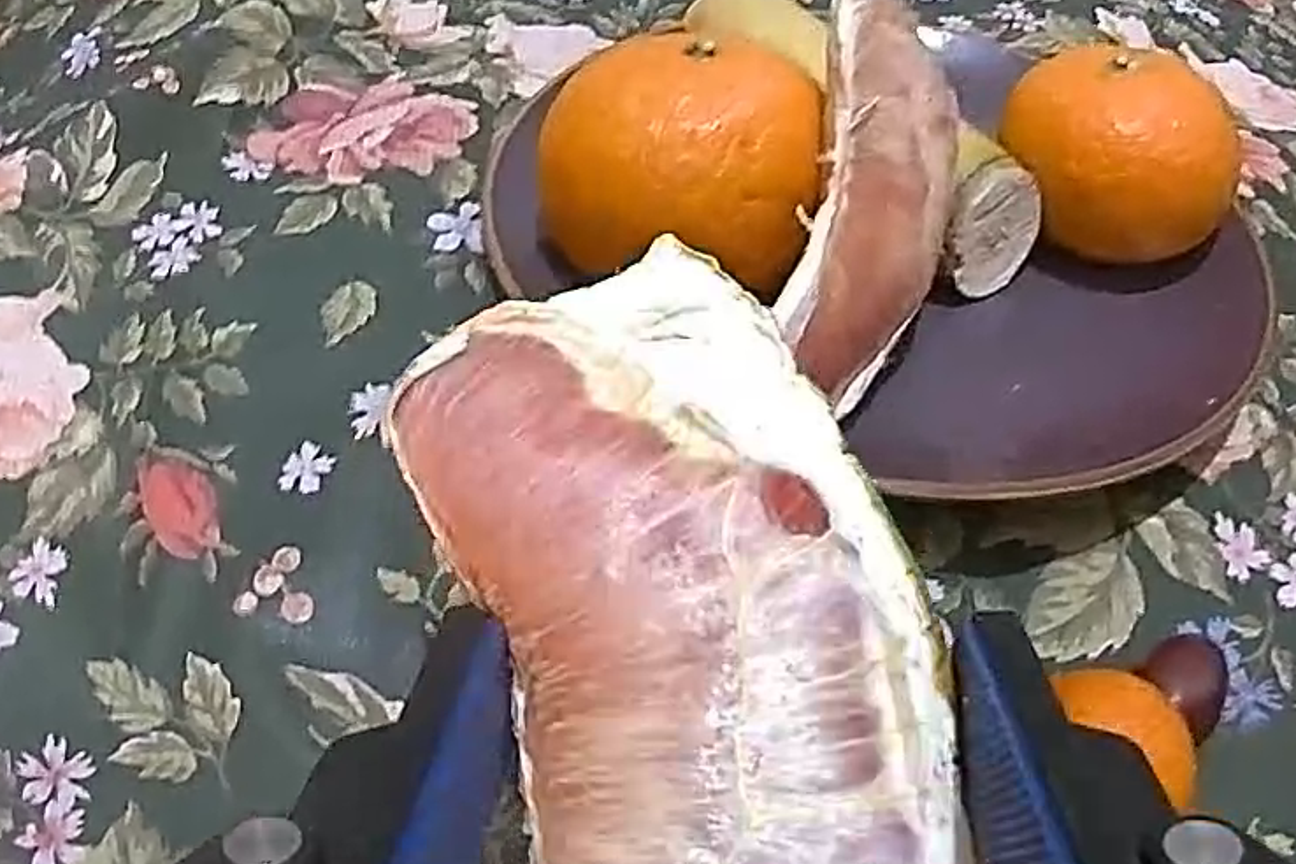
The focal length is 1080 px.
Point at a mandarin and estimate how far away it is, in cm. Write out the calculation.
Location: (682, 132)
Endpoints: (537, 141), (820, 174)
Size in pixels = sqrt((820 - 537)**2 + (174 - 141)**2) = 285 px
Physical size ~ 5.8 cm
Distance from the camera = focal length * physical size / size in pixels = 1080 * 5.8 / 285 = 22.0 cm
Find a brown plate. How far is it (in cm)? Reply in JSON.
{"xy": [1082, 378], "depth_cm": 23.5}
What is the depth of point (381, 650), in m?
0.173
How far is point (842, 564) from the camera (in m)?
0.113
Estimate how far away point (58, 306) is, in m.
0.199
